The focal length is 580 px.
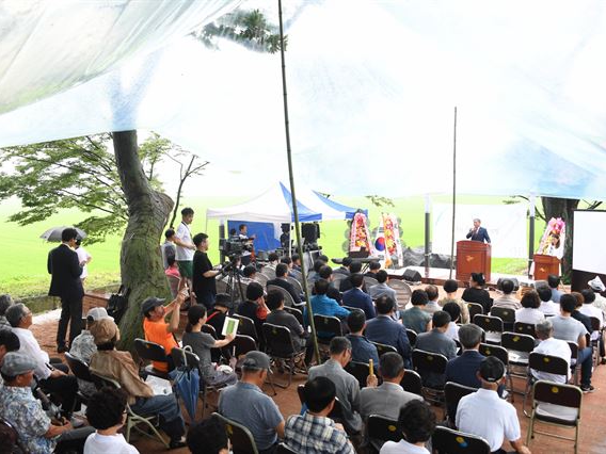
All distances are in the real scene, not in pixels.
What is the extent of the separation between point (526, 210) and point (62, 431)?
1379 cm

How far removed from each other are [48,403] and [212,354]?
2144mm

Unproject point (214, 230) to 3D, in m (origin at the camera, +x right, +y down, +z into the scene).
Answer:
(-5.33, 0.23, 35.31)

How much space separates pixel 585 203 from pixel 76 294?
20051 millimetres

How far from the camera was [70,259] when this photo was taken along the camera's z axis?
7.92 metres

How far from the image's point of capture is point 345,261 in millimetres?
11771

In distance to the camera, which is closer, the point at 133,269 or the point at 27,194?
the point at 133,269

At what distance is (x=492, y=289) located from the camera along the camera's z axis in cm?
1380

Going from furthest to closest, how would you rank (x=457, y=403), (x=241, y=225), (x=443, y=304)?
(x=241, y=225), (x=443, y=304), (x=457, y=403)

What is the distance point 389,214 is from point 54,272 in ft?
34.1

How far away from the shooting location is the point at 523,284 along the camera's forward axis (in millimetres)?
12946

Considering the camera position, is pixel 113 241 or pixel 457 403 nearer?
pixel 457 403

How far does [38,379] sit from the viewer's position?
16.4 ft

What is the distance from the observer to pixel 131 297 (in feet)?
28.2

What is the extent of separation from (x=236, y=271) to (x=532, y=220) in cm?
895

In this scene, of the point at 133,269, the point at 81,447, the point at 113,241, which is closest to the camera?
the point at 81,447

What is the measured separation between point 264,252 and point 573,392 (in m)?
10.5

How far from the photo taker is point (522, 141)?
635 cm

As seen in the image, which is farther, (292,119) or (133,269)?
(133,269)

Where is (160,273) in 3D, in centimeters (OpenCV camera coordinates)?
(-217, 71, 890)

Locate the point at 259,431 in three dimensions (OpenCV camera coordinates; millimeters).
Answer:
(-290, 1376, 3909)

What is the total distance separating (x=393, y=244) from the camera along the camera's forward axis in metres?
16.7

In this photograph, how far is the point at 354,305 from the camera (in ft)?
25.1
